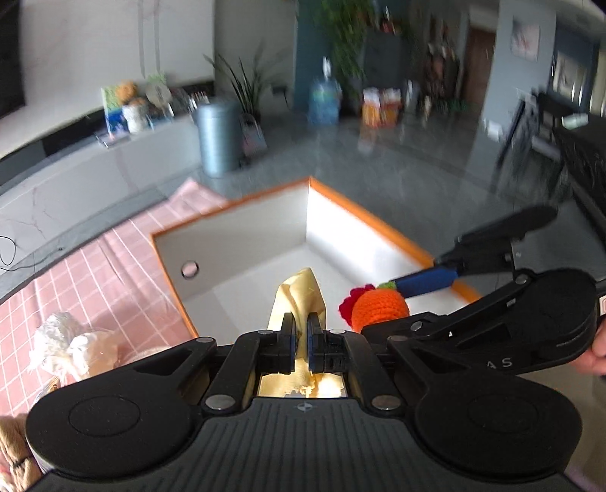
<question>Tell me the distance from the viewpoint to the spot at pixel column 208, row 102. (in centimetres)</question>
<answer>Somewhere near 129.5 cm.</answer>
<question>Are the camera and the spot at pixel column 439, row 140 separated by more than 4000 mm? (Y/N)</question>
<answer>N</answer>
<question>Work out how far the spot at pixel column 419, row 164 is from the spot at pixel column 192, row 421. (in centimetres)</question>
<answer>My estimate is 204.4 cm.</answer>
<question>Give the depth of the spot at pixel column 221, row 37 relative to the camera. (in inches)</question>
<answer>The depth is 54.7 in.</answer>
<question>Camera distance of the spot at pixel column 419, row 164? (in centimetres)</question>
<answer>180.4 cm, roughly.</answer>
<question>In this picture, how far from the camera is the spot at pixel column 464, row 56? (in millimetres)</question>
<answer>Approximately 3886 mm.</answer>
